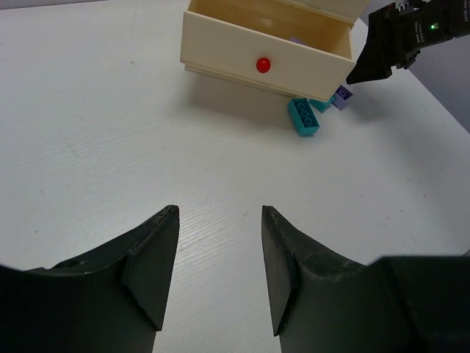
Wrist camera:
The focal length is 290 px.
- the drawer at pixel (x=229, y=34) lateral offset from the jaws: right by 3mm
- gripper approach distance the red knob at pixel (x=263, y=65): 276mm
- the drawer at pixel (x=229, y=34) along-axis offset from the jaw tips: 280mm
- left or right from the jaws to the red knob at pixel (x=263, y=65): right
